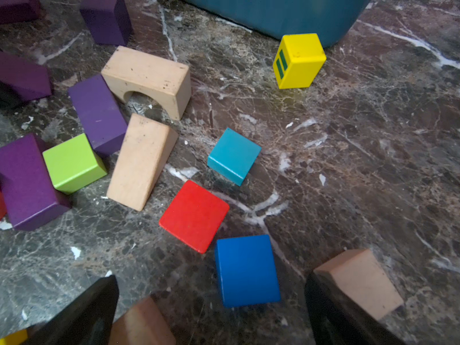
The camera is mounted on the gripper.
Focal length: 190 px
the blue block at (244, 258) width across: 1.2 inches.
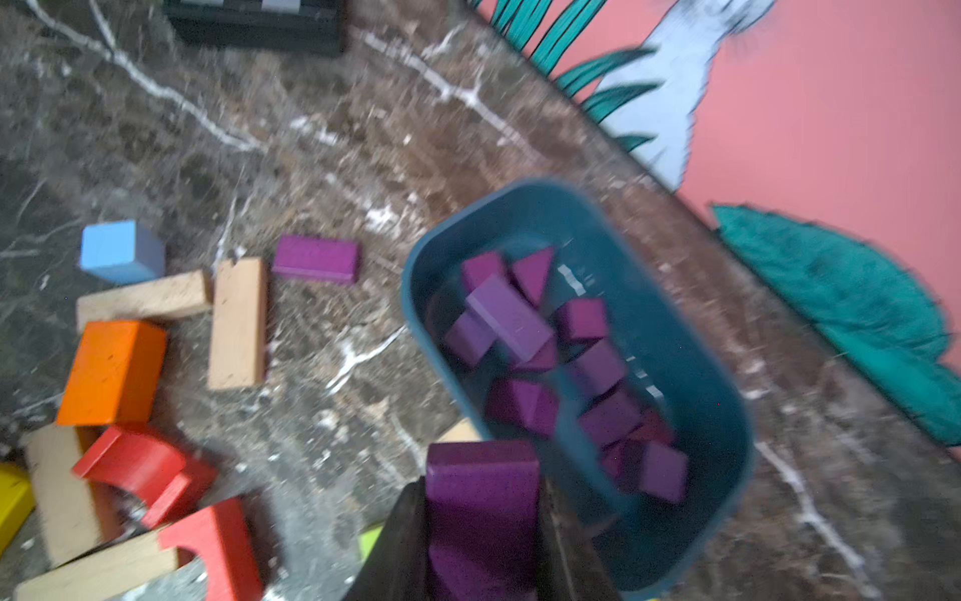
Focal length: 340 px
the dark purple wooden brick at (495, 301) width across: 1.2 inches.
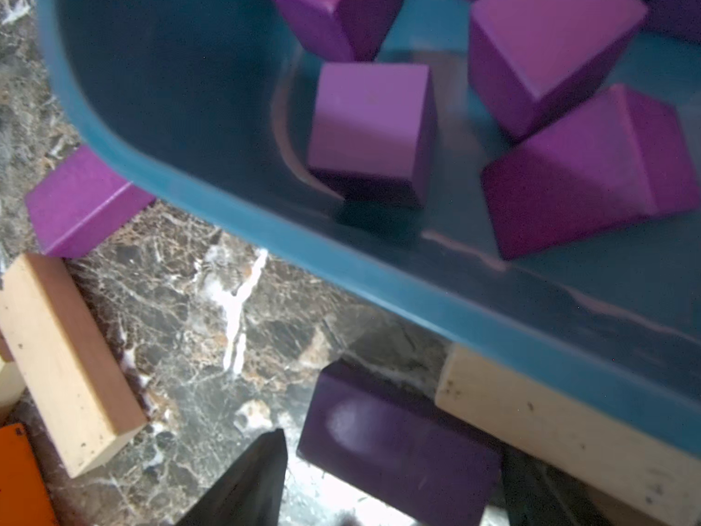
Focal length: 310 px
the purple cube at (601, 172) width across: 1.1 inches.
